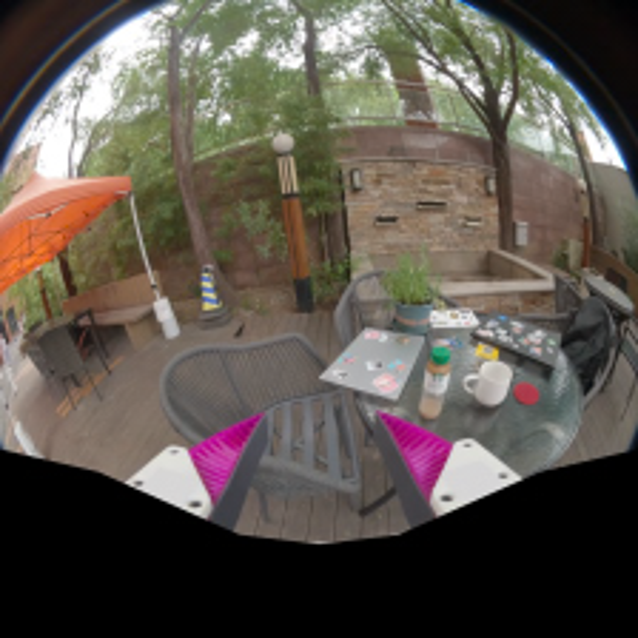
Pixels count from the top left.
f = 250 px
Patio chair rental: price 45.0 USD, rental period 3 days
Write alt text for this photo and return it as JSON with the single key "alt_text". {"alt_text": "Fisheye view from a gripper of a leafy patio with grey chairs and a cluttered glass-topped table"}
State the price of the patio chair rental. 45.0 USD
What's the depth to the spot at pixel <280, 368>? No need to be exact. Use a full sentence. In camera coordinates, the spot at pixel <280, 368> has a depth of 1008 millimeters.
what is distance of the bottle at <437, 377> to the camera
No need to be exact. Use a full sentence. The distance from the camera to the bottle at <437, 377> is 449 millimeters.
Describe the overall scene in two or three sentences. This is an outdoor patio with a wooden deck, woven grey chairs and a glass-topped table holding laptops, a mug, a bottle and a potted plant. Behind it are a stone-faced wall, trees and a lamp post, with an orange canopy on the left. A gripper with two magenta-lined fingers reaches in from the bottom.
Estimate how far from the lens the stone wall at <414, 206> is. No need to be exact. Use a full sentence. From the viewpoint of this photo, the stone wall at <414, 206> is 3435 millimeters away.
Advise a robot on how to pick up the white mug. Grip it gently by the handle or around its sides and keep it upright in case it holds liquid.
